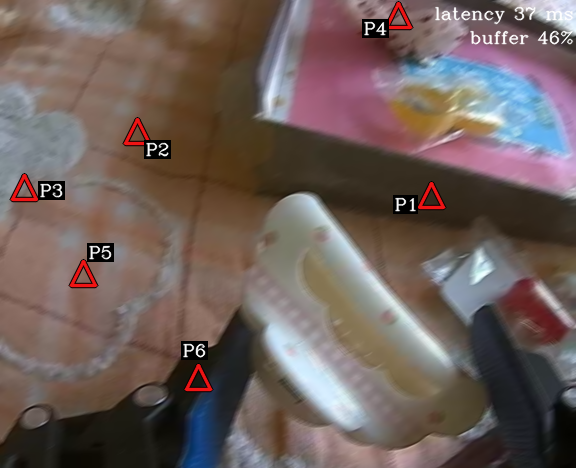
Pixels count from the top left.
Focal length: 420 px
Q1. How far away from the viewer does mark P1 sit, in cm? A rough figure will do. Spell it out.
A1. Sixteen centimetres.

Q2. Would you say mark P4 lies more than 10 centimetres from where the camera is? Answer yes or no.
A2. Yes.

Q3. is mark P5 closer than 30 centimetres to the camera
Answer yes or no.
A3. Yes.

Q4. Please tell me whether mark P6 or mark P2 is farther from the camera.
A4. Mark P2.

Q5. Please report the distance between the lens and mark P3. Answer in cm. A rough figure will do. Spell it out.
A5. Sixteen centimetres.

